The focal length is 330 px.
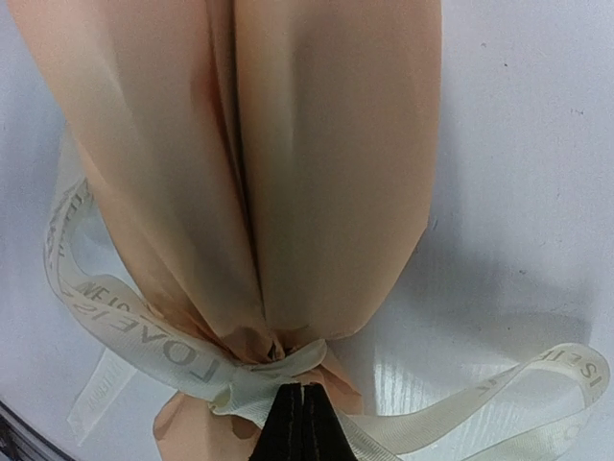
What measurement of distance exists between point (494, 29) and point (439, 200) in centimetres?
8.7

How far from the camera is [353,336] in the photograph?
0.140 m

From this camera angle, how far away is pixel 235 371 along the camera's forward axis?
0.101 meters

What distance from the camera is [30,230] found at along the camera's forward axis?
20.7cm

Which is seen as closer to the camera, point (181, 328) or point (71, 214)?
point (181, 328)

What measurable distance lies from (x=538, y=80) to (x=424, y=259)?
0.098 m

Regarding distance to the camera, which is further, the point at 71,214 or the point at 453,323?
the point at 71,214

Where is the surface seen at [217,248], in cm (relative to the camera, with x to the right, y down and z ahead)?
(-2.6, 0.5, 10.1)

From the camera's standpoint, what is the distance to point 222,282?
0.103m

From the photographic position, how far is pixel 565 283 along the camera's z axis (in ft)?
0.367

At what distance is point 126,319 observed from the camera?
102mm

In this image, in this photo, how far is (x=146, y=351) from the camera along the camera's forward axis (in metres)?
0.101

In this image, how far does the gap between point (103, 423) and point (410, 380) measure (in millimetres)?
229

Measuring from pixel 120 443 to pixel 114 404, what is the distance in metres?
0.040

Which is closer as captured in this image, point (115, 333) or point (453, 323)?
point (115, 333)

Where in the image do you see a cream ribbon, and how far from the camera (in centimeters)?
(125, 331), 10.1 centimeters

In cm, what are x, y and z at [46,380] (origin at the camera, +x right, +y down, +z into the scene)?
(-23.2, 13.6, 21.9)

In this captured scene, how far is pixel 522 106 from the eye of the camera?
11.4 centimetres
